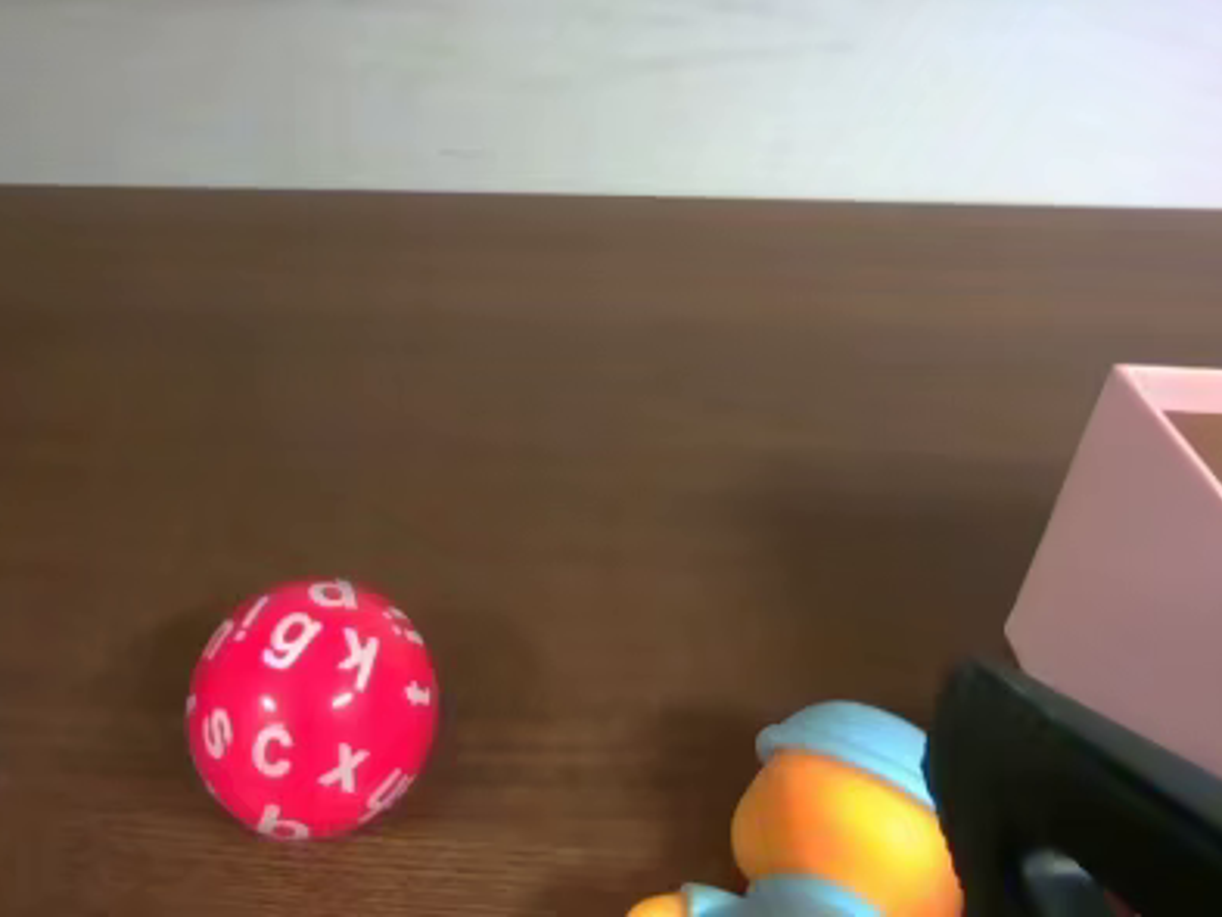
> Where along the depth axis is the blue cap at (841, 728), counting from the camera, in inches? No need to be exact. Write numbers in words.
nine inches
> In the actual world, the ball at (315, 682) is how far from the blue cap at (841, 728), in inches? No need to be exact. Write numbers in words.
five inches
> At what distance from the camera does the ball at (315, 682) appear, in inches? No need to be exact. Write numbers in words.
nine inches
